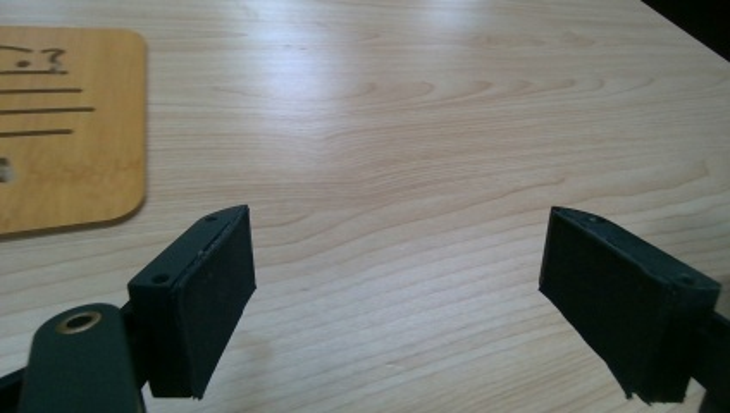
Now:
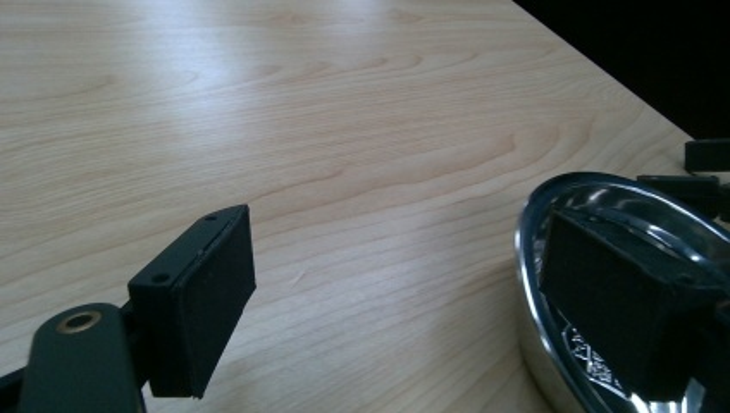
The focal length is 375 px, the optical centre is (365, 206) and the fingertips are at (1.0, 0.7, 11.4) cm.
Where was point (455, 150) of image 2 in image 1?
[654, 170]
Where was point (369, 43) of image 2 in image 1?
[555, 65]
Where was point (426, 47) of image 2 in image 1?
[606, 70]
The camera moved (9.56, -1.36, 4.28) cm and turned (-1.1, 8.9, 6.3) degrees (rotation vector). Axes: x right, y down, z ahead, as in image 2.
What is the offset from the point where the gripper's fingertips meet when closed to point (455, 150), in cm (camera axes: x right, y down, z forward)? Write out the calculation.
In image 1: (654, 170)
Lens distortion: small
With the camera's turn undone = (654, 170) rotated by (1.1, -8.9, -6.3) degrees = (566, 141)
Parallax in x = 566 - 455 = 111 px
Pixels from centre = 566 - 365 = 201 px
Depth = (focal length * move right - pixels from centre * move ahead) / parallax = (375 * 9.56 - 201 * 4.28) / 111 = (3585 - 860.28) / 111 = 2724.72 / 111 = 24.5 cm
Right of the camera = (x - centre x) * depth / focal length = (455 - 365) * 24.5 / 375 = 5.9 cm
Down from the camera = (y - centre y) * depth / focal length = (150 - 206) * 24.5 / 375 = -3.7 cm
From the fingertips = (right, down, depth) - fingertips = (5.9, -3.7, 24.5) - (1.0, 0.7, 11.4) = (4.9, -4.4, 13.1) cm
Is that point where the fingertips would close? no
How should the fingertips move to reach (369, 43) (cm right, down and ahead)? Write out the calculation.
In image 1: (555, 65)
Lens distortion: small
With the camera's turn undone = (555, 65) rotated by (1.1, -8.9, -6.3) degrees = (472, 49)
Parallax in x = 472 - 369 = 103 px
Pixels from centre = 472 - 365 = 107 px
Depth = (focal length * move right - pixels from centre * move ahead) / parallax = (375 * 9.56 - 107 * 4.28) / 103 = (3585 - 457.96) / 103 = 3127.04 / 103 = 30.4 cm
Right of the camera = (x - centre x) * depth / focal length = (369 - 365) * 30.4 / 375 = 0.3 cm
Down from the camera = (y - centre y) * depth / focal length = (43 - 206) * 30.4 / 375 = -13.2 cm
From the fingertips = (right, down, depth) - fingertips = (0.3, -13.2, 30.4) - (1.0, 0.7, 11.4) = (-0.7, -13.9, 19.0) cm
Is that point where the fingertips would close? no
